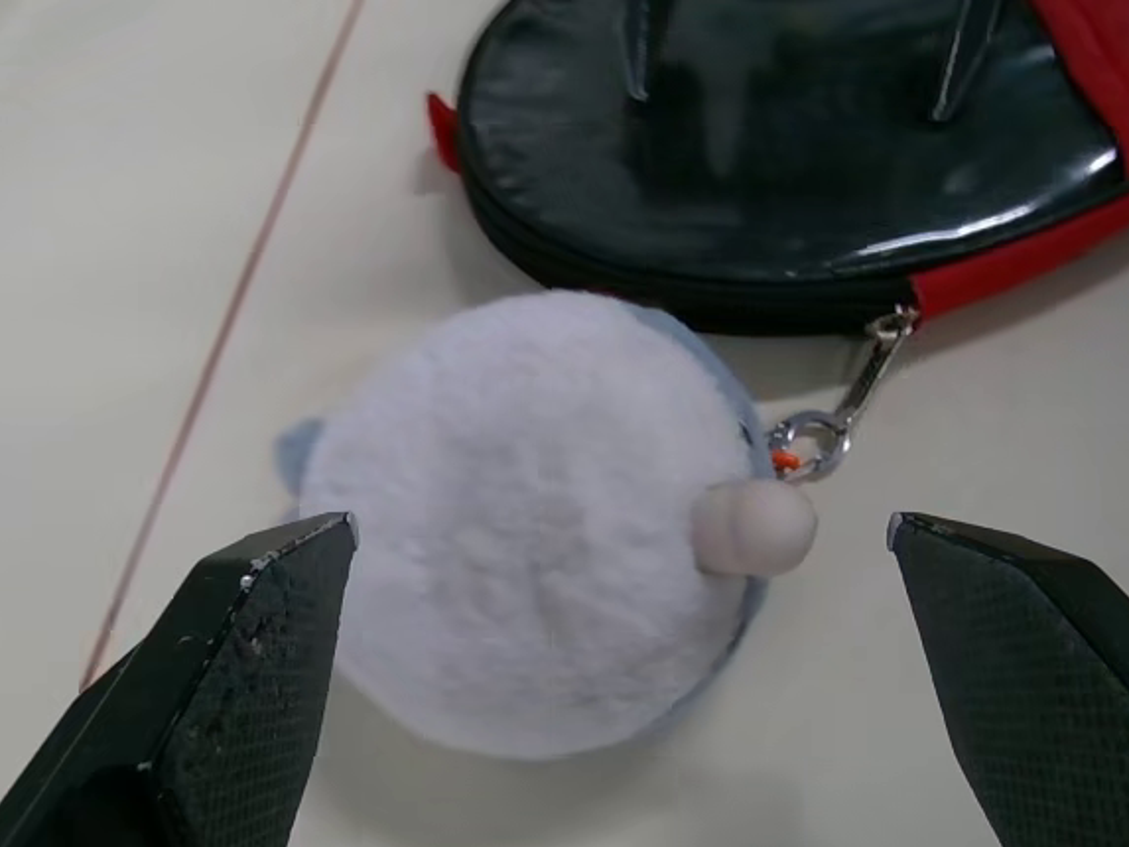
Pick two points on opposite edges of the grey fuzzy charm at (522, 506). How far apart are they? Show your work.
Physical size: about 7.8 cm
Opposite edges: (390, 360), (694, 696)
Size in the image = sqrt((694 - 390)^2 + (696 - 360)^2) = 453 px
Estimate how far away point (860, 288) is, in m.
0.17
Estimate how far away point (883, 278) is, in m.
0.17
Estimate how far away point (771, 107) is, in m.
0.20
